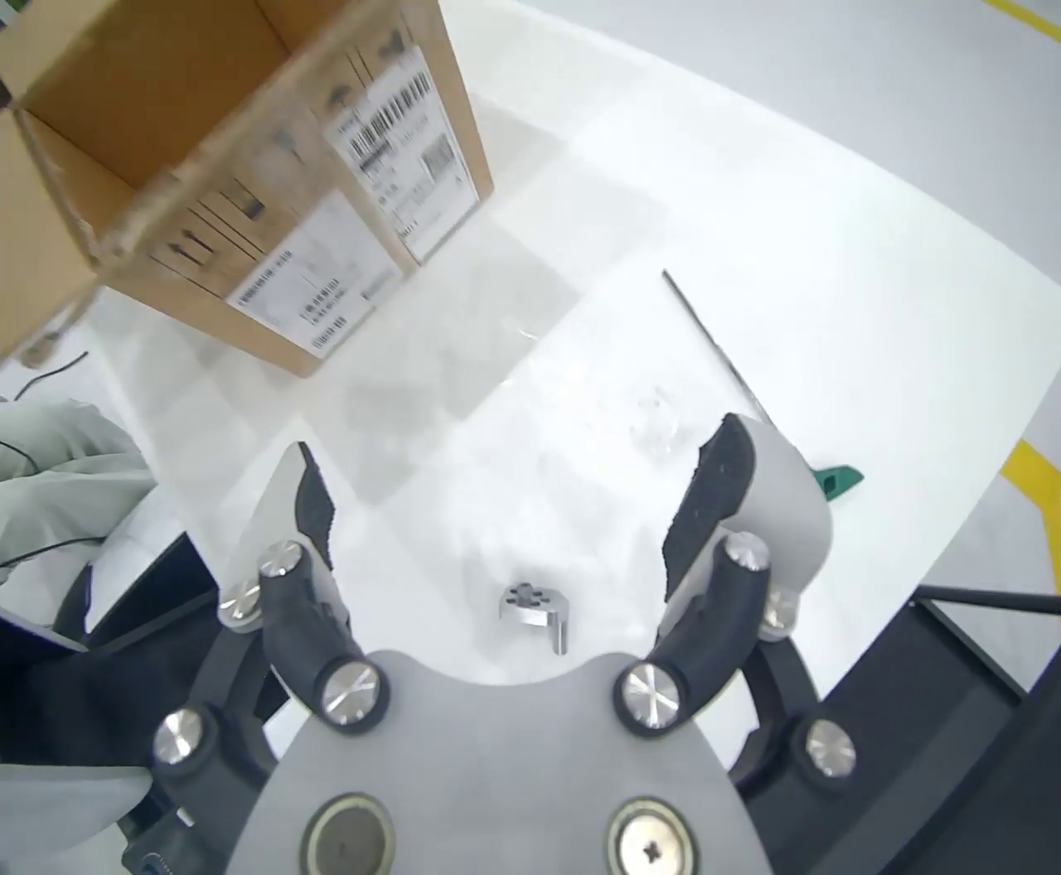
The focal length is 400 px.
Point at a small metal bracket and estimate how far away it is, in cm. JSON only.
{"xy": [539, 607], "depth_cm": 24.3}
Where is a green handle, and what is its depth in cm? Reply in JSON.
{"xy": [837, 479], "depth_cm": 22.7}
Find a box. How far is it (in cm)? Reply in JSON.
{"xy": [333, 206], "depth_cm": 24.7}
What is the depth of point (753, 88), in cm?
30.9
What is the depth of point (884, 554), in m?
0.224
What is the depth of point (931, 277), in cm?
25.0
